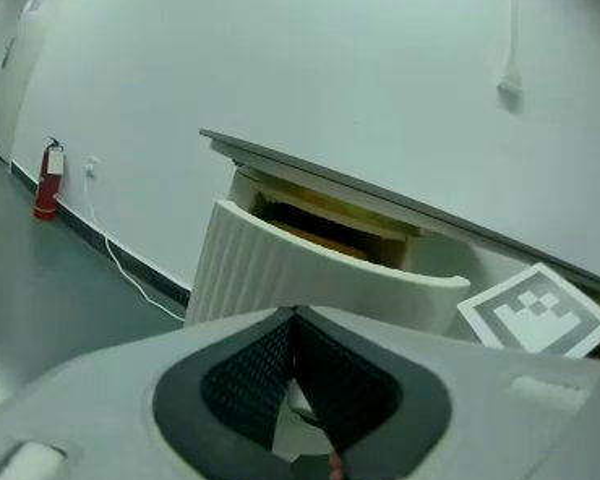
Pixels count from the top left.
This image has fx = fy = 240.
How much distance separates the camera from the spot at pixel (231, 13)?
74.9 centimetres
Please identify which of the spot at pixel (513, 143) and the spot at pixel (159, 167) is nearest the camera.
The spot at pixel (513, 143)
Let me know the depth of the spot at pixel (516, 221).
75.4 centimetres
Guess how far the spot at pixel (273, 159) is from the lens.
23.8 centimetres
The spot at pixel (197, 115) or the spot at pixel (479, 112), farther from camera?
The spot at pixel (197, 115)
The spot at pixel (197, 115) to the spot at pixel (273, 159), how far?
86.5 centimetres
